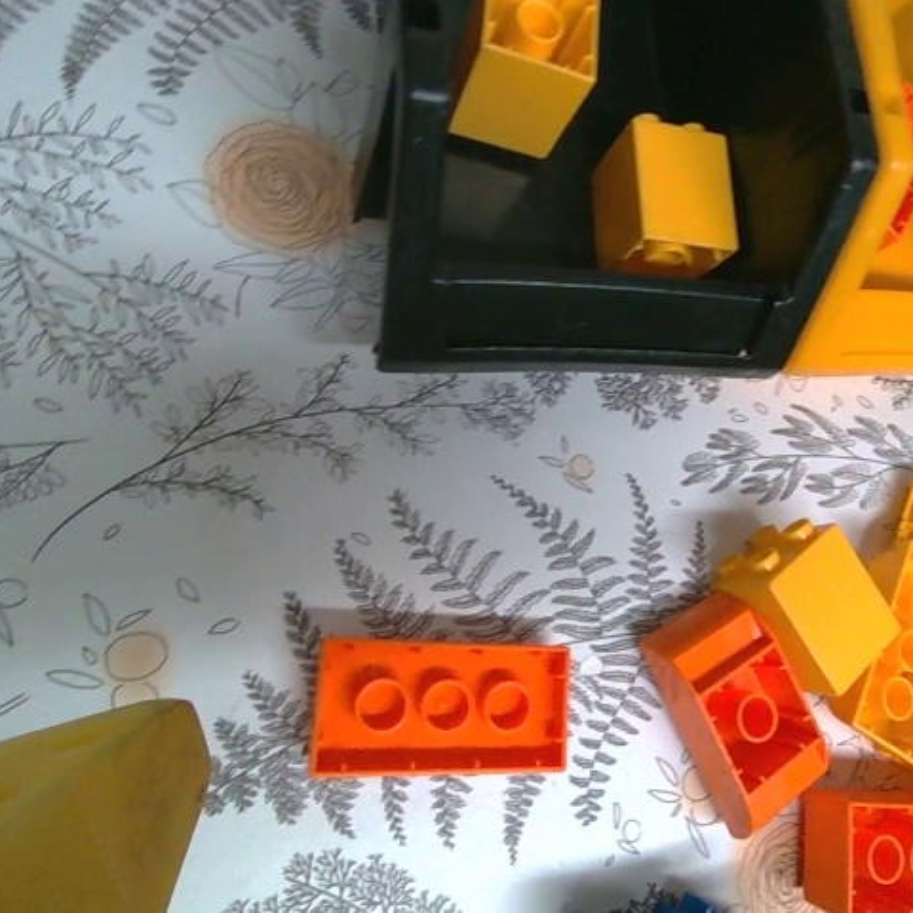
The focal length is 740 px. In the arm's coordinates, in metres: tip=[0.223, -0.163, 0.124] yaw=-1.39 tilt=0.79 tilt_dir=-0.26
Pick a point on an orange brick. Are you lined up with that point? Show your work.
Orange brick: pixel (442, 706)
Where the gripper would land if lowered straight down: (412, 689)
Error right in the picture ~ 0.008 m
Error up in the picture ~ -0.005 m
Picture right, in the arm's axes = (cos(yaw), sin(yaw)) = (cos(-1.39), sin(-1.39)) = (0.180, -0.984)
Picture up, in the arm's axes = (-sin(yaw), cos(yaw)) = (0.984, 0.180)
Move = error right * picture right + error up * picture up = 0.008 * (0.180, -0.984) + (-0.005) * (0.984, 0.180) = (-0.003, -0.009) m
Goal = tip + move = (0.223, -0.163) + (-0.003, -0.009) = (0.220, -0.172) m
Length of the move = sqrt((-0.003)**2 + (-0.009)**2) = 0.009 m
Lined up (within 0.02 m)? 0.009 < 0.02, so yes
